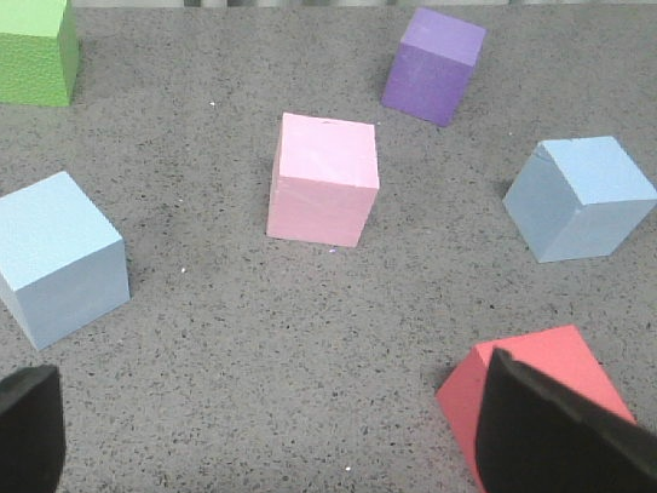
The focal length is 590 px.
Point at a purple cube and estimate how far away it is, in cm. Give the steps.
Pixel: (434, 66)
Endpoints: (397, 53), (468, 79)
Size in pixels = √((468 - 397)² + (79 - 53)²) = 76 px
Real size ≈ 5.9 cm
Distance from the camera = focal length × real size / size in pixels = 590 × 5.9 / 76 = 45.8 cm
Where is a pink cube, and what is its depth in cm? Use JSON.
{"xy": [323, 179], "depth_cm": 36.0}
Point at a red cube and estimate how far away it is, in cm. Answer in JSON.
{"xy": [554, 359], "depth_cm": 30.5}
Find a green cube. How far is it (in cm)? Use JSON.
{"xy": [22, 47], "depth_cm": 41.4}
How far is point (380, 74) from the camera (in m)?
0.535
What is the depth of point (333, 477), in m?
0.312
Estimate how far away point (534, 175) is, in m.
0.417
